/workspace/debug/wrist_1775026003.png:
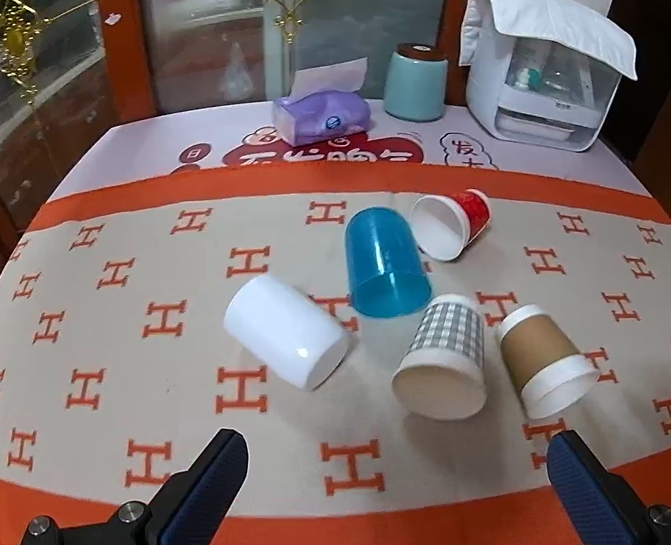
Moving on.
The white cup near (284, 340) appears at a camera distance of 28.2 cm.
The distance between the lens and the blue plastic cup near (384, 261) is 32.7 cm.
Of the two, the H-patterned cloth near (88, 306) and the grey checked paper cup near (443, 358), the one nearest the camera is the grey checked paper cup.
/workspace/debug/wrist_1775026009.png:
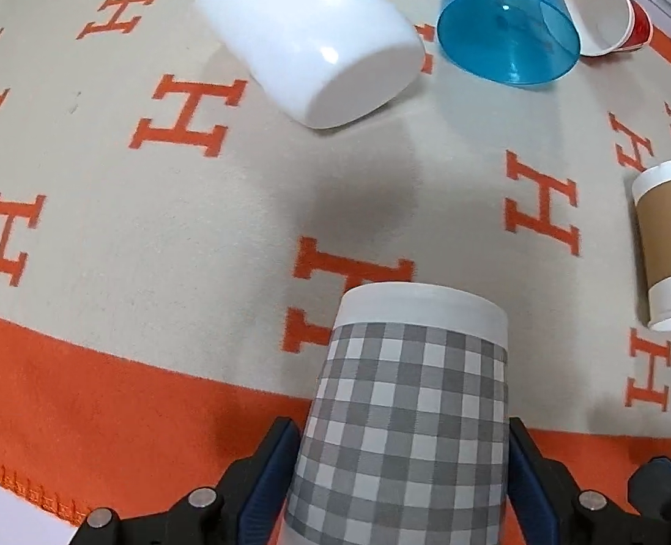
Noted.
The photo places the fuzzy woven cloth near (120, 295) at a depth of 13.2 cm.
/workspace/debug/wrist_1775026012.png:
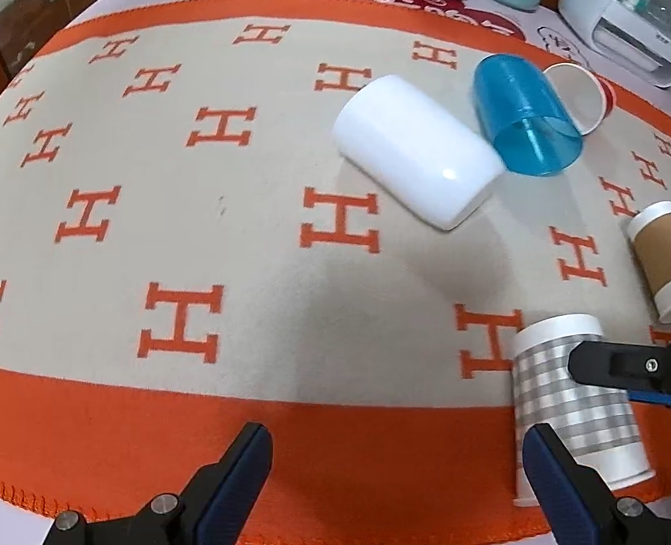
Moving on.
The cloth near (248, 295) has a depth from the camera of 19.8 cm.
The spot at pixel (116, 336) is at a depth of 18.1 cm.
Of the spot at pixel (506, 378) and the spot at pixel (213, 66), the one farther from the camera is the spot at pixel (213, 66).
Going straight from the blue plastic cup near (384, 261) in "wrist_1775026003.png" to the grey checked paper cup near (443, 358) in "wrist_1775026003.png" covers 10.9 cm.
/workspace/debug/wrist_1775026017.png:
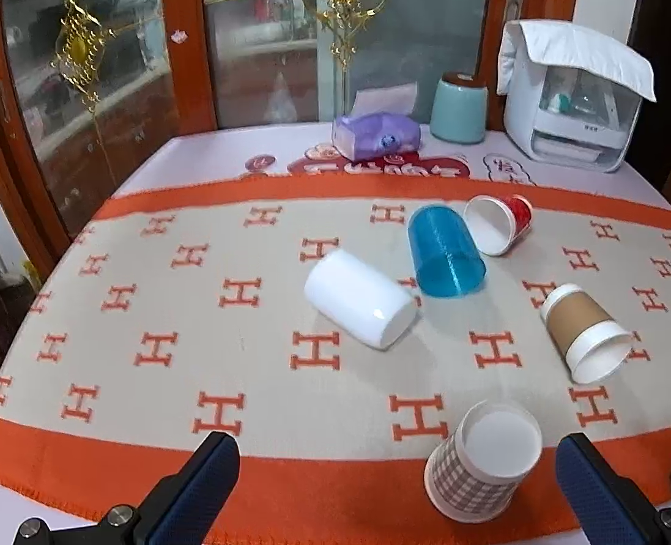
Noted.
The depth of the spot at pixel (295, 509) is 24.0 cm.
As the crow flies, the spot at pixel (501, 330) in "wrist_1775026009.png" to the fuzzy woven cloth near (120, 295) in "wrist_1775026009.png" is 13.6 cm.
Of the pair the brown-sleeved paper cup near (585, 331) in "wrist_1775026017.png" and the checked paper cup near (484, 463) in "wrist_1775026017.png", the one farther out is the brown-sleeved paper cup.
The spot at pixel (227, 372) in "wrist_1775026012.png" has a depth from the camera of 17.9 cm.
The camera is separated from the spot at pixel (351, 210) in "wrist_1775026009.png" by 14.9 cm.
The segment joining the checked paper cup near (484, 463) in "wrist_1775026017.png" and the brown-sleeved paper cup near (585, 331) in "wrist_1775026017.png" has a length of 17.6 cm.
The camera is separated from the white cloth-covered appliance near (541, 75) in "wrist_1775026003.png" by 51.8 cm.
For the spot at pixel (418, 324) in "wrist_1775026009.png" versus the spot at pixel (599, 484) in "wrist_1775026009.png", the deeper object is the spot at pixel (599, 484) in "wrist_1775026009.png".
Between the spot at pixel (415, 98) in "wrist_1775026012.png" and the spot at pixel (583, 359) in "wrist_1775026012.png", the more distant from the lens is the spot at pixel (415, 98) in "wrist_1775026012.png".
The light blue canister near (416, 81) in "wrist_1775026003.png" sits 58.5 cm from the camera.
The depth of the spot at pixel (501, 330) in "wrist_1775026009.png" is 9.4 cm.
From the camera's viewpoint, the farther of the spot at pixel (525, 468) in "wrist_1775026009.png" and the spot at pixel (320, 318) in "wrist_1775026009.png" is the spot at pixel (320, 318) in "wrist_1775026009.png".
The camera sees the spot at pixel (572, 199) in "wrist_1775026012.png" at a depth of 26.0 cm.
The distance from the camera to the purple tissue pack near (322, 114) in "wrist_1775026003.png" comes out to 55.6 cm.
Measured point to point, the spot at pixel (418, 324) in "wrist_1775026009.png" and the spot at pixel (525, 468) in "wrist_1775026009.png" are 4.8 cm apart.
